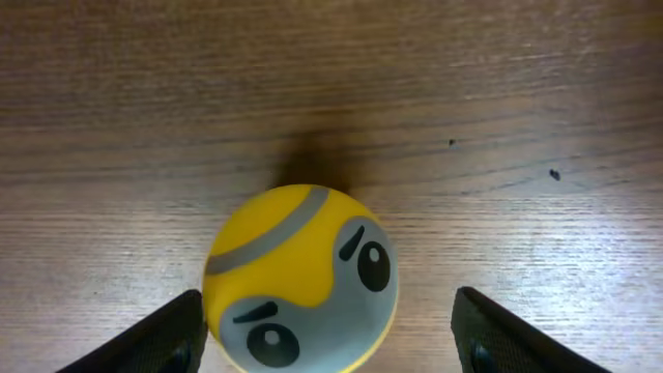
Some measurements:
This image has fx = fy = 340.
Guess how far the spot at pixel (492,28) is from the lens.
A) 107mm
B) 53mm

A)

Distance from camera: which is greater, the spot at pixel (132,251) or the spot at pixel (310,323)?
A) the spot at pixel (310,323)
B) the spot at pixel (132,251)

B)

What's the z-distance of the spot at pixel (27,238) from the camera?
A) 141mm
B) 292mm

A)

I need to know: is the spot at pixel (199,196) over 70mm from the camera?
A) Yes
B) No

A)

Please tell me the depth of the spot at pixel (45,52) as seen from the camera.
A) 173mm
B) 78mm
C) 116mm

C)

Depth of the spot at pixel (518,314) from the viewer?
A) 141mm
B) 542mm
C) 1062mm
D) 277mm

A)

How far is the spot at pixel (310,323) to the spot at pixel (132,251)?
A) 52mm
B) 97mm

B)

